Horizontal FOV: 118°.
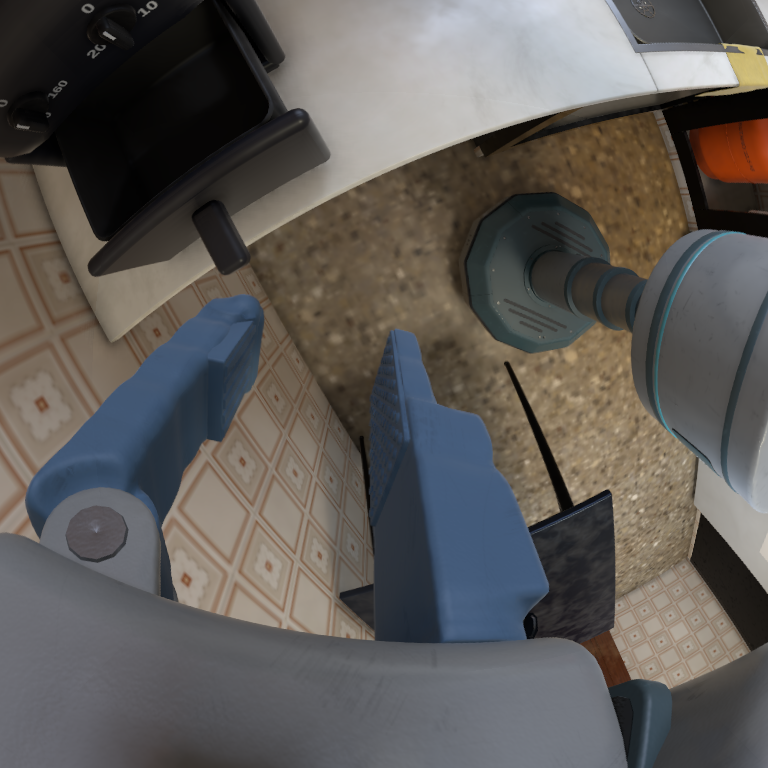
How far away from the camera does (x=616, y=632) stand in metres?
1.88

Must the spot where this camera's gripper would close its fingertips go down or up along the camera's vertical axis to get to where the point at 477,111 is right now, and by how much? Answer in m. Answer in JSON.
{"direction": "up", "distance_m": 0.326}

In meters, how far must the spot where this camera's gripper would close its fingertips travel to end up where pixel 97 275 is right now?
0.31

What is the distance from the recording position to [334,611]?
29.04 inches

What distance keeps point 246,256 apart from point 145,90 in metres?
0.31

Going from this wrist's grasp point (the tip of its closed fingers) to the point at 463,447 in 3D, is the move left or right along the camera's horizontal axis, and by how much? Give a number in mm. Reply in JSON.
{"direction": "right", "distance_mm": 20}

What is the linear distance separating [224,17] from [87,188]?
212 millimetres

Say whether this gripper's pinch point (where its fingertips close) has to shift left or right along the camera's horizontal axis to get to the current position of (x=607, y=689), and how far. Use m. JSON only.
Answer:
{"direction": "right", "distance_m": 0.030}

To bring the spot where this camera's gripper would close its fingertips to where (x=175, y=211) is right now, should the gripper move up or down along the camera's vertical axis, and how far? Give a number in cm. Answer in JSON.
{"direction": "up", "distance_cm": 13.8}

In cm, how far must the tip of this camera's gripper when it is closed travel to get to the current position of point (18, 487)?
41.1

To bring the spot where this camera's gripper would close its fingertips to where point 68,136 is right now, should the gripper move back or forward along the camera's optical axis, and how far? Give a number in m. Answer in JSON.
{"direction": "forward", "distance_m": 0.082}

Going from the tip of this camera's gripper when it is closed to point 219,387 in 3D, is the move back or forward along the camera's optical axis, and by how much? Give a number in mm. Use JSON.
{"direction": "back", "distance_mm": 52}

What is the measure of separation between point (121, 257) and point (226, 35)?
0.31 m

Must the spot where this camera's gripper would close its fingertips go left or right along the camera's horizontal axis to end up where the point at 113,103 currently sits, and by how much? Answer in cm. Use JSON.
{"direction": "left", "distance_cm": 33.4}

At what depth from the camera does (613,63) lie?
31.3cm

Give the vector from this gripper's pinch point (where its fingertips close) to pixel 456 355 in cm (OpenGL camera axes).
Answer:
(26.6, 9.6, -118.6)

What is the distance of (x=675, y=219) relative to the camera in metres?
1.11

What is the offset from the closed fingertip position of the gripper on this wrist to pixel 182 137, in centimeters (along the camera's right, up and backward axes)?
(-24.0, 28.9, -18.8)

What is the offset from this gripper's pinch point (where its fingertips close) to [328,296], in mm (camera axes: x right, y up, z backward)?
(-187, 291, -1092)

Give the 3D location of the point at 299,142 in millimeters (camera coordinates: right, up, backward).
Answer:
(-71, 204, -262)
